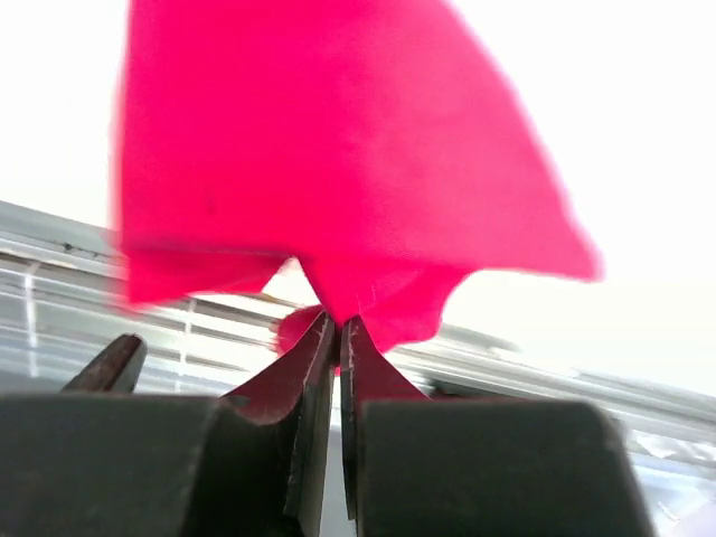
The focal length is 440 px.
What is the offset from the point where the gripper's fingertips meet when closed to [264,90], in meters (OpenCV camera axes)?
(-0.034, -0.096, 0.037)

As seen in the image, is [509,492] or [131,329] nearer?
[509,492]

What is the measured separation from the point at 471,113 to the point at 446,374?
0.708ft

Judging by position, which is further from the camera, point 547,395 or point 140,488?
point 547,395

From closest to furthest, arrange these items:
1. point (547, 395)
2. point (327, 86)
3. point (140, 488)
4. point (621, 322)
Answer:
point (140, 488), point (327, 86), point (621, 322), point (547, 395)

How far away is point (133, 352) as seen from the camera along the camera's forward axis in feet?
0.39

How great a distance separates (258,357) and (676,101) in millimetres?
314

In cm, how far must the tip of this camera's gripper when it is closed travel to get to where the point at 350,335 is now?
2.9

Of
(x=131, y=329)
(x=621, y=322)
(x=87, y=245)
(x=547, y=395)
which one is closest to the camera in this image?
(x=87, y=245)

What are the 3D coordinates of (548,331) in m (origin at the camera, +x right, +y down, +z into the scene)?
(0.148, 0.044, 0.339)

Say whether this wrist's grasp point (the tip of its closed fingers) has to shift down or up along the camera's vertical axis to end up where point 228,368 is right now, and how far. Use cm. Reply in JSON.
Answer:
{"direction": "down", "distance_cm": 5.5}

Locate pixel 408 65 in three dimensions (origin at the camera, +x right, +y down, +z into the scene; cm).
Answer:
(2.3, -9.7, 20.1)

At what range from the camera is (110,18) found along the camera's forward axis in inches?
7.98

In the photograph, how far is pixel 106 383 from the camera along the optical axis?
0.10 metres

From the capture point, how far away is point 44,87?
216mm

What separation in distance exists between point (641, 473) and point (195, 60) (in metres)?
0.56

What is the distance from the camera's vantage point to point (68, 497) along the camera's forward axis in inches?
1.16

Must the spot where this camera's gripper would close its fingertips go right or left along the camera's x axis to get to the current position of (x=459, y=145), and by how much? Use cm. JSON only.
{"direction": "right", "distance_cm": 5.7}

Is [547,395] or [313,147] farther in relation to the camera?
[547,395]

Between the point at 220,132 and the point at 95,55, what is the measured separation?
0.08 meters

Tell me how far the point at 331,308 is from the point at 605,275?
252 millimetres

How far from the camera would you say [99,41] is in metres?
0.21

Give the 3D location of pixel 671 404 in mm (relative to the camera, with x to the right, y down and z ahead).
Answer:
(297, 122, 410)

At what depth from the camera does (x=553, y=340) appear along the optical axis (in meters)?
0.34

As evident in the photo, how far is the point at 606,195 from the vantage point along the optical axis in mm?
277

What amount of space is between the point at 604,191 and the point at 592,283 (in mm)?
72

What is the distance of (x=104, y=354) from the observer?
113mm
